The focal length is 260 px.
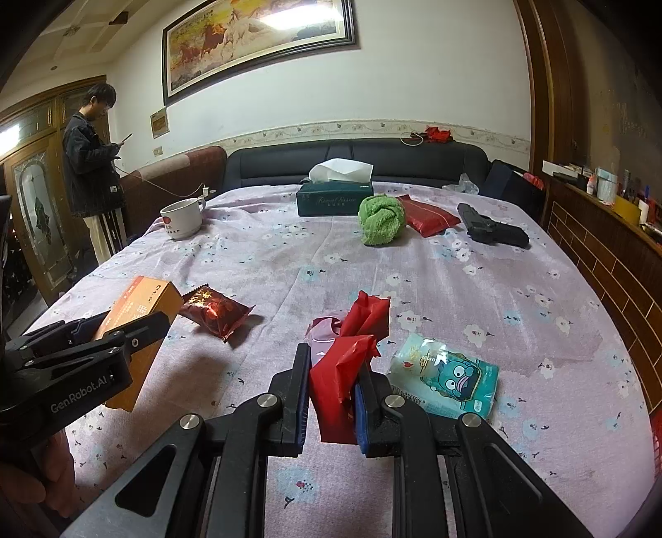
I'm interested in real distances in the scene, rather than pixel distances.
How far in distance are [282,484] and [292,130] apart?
1.948 metres

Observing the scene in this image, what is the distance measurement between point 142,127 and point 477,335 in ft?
10.929

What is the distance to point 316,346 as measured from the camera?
0.111 m

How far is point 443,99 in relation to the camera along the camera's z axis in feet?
3.801

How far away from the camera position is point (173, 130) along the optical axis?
183.6 centimetres

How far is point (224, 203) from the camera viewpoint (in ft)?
1.809

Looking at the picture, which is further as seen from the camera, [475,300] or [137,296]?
[475,300]

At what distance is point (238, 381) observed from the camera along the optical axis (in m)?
0.179

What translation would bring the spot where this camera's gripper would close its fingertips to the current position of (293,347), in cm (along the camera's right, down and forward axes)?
(-2.9, 1.5, 7.9)

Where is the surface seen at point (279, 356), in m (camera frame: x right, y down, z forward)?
(-0.038, 0.058, 0.200)

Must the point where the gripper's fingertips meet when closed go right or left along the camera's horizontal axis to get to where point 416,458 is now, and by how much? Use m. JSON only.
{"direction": "right", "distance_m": 0.021}

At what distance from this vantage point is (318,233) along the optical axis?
15.85 inches

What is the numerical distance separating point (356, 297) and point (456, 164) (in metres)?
1.352

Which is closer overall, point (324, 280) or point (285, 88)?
point (324, 280)

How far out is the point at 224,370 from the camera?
189 millimetres

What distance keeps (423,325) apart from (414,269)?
0.320ft

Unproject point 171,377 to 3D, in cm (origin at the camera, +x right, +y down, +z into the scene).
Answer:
(-13.3, 7.9, 17.9)

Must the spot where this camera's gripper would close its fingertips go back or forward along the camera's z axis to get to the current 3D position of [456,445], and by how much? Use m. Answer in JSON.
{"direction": "back", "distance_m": 0.072}

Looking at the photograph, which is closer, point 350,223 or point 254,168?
point 350,223

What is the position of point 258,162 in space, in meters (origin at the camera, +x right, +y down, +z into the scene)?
(-0.468, -0.855, 1.570)

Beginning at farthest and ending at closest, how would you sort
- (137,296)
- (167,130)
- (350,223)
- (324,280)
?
(167,130) > (350,223) > (324,280) > (137,296)

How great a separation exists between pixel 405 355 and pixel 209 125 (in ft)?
7.864

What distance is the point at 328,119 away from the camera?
1482 mm

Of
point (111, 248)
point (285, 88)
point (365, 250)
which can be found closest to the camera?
point (365, 250)

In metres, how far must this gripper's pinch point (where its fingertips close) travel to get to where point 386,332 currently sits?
0.033

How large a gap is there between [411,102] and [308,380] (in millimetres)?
1761

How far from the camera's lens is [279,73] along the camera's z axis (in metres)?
1.351
